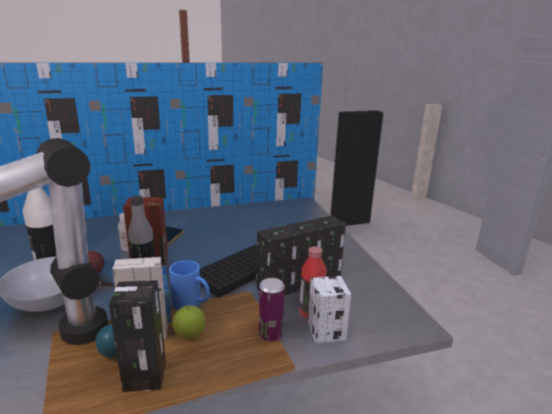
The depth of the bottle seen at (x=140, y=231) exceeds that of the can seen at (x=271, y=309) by 18.3 centimeters.
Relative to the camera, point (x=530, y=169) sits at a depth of 219.8 centimeters.
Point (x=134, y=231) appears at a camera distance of 107.1 centimeters.
